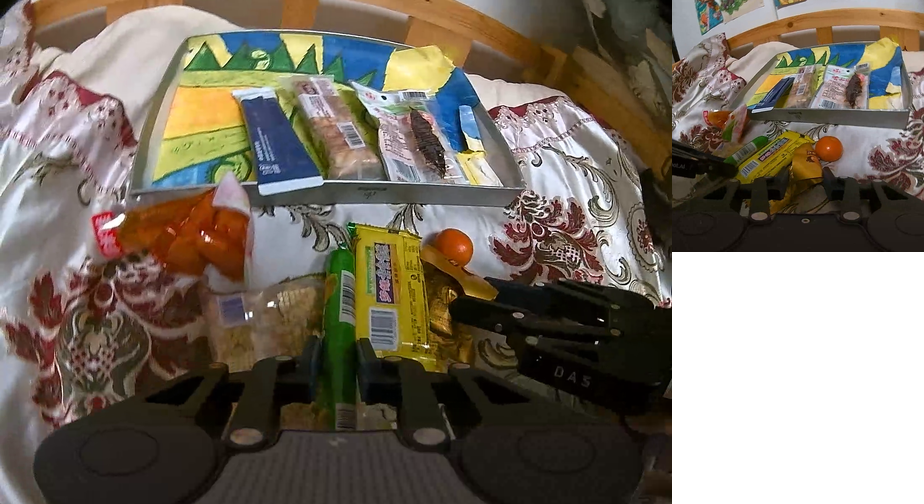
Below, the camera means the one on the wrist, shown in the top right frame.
The camera's distance to the surface at column 914, row 61 comes out to 9.8 inches.
Taking depth into account, the orange at column 829, row 148 and the gold wrapper at column 806, row 167 are 1.5 inches apart.
Between the surface at column 709, row 244 and the surface at column 914, row 61, the distance is 15.5 inches.
From where the picture was taken, the gold wrapper at column 806, row 167 is about 6.0 inches away.
